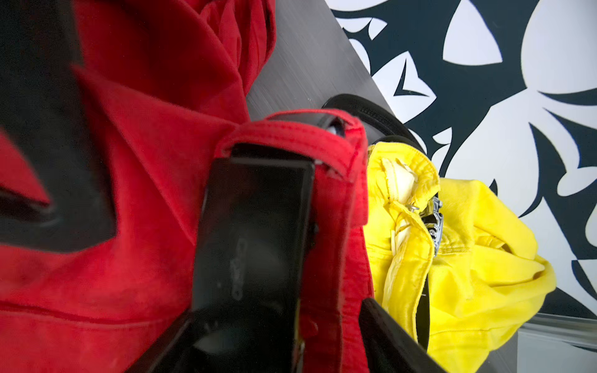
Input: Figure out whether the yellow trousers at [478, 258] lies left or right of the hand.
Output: Right
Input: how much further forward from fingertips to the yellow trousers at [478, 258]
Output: 0.155m
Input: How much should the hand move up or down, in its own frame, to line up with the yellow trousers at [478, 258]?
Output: Down by 0.120m
